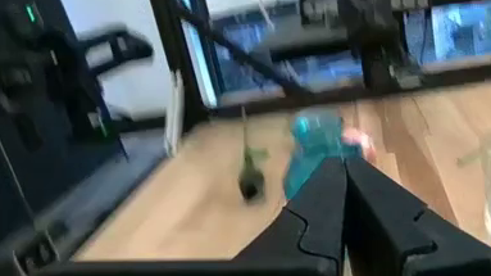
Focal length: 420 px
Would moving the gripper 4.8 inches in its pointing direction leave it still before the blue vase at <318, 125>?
Yes.
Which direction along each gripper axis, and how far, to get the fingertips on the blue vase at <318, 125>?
Left by 0.1 inches; down by 3.4 inches; forward by 8.9 inches.
